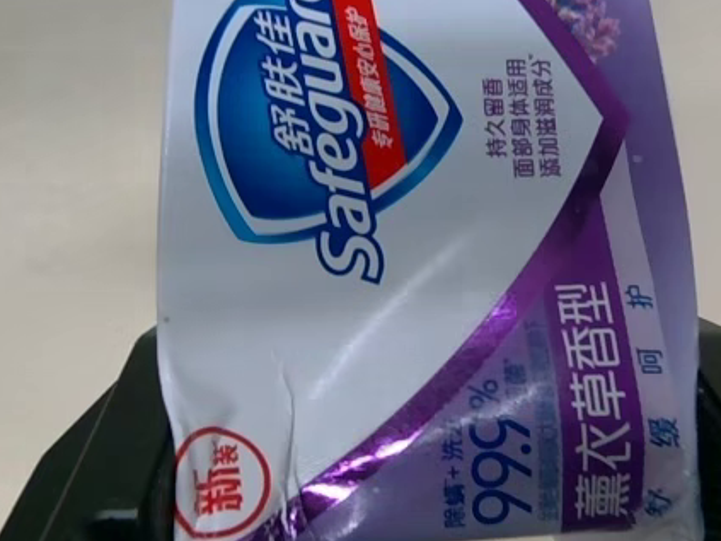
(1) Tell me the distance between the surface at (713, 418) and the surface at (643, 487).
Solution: Roughly 0.4 in
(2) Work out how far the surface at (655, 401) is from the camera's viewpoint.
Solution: Roughly 2.5 in
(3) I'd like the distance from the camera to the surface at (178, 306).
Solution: Roughly 2.7 in
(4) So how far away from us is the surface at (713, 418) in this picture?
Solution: Roughly 2.6 in
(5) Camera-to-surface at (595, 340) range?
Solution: Roughly 2.6 in
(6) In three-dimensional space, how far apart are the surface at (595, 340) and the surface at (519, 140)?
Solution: Roughly 0.9 in
